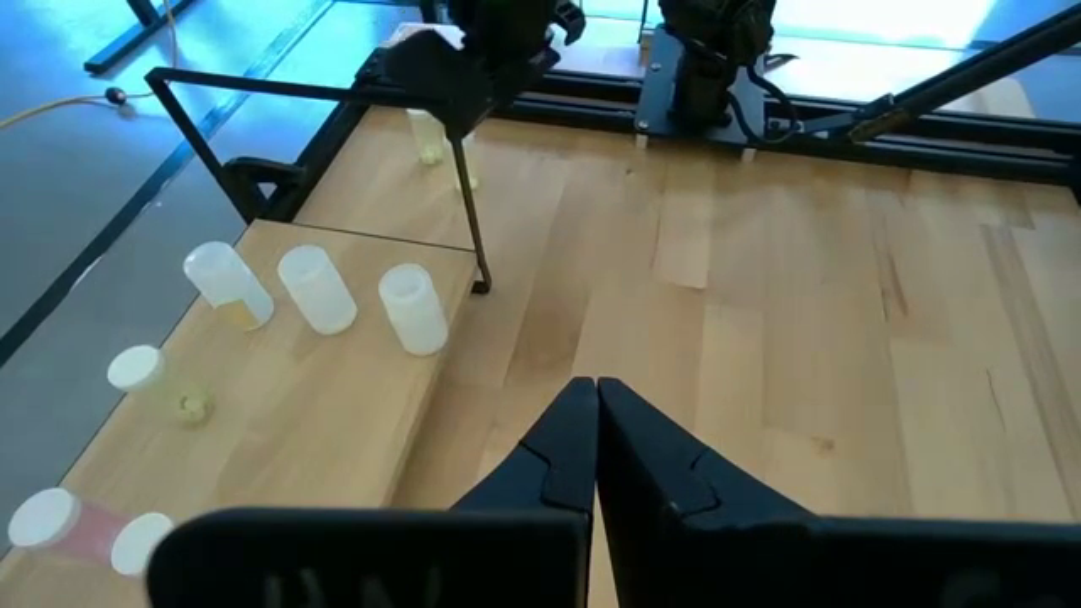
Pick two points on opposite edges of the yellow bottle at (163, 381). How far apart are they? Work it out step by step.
Actual span ≈ 6.3 cm
Edges: (115, 357), (210, 406)
Span in pixels = √((210 − 115)² + (406 − 357)²) = 107 px
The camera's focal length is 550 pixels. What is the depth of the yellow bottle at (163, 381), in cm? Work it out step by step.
Depth = focal length × actual span ÷ span in pixels = 550 × 6.3 ÷ 107 = 32.4 cm
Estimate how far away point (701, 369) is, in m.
0.411
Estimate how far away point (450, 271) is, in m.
0.411
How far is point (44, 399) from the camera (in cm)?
136.9
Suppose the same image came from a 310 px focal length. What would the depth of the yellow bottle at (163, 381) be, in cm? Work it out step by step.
Depth = focal length × actual span ÷ span in pixels = 310 × 6.3 ÷ 107 = 18.3 cm
